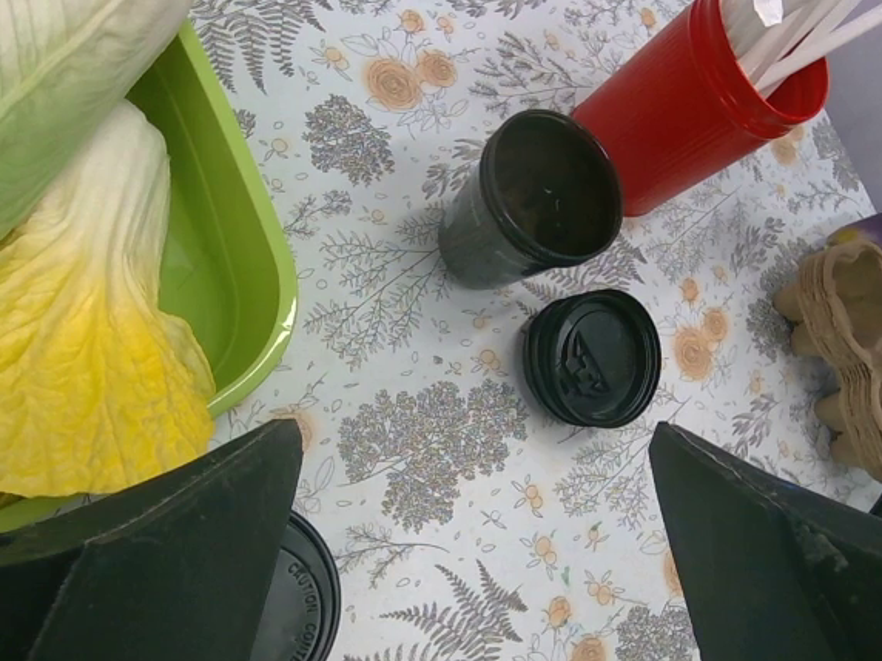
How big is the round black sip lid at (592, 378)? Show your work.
Physical span ≈ 8.9 cm
Endpoints: (592, 293), (592, 426)
Apparent span = 426 − 293 = 133 px
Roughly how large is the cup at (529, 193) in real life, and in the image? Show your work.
Physical span ≈ 10.5 cm
Endpoints: (445, 217), (614, 170)
Apparent span = √((614 − 445)² + (217 − 170)²) = 175 px
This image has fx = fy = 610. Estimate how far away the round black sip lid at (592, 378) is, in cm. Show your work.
Distance from the camera = focal length × physical span ÷ apparent span = 610 × 8.9 ÷ 133 = 40.8 cm
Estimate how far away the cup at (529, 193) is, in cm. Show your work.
Distance from the camera = focal length × physical span ÷ apparent span = 610 × 10.5 ÷ 175 = 36.6 cm
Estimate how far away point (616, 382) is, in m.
0.421
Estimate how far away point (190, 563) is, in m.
0.095
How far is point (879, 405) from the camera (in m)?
0.505
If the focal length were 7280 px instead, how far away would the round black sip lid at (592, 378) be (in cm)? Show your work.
Distance from the camera = focal length × physical span ÷ apparent span = 7280 × 8.9 ÷ 133 = 487.2 cm
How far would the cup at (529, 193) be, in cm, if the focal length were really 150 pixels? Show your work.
Distance from the camera = focal length × physical span ÷ apparent span = 150 × 10.5 ÷ 175 = 9.0 cm
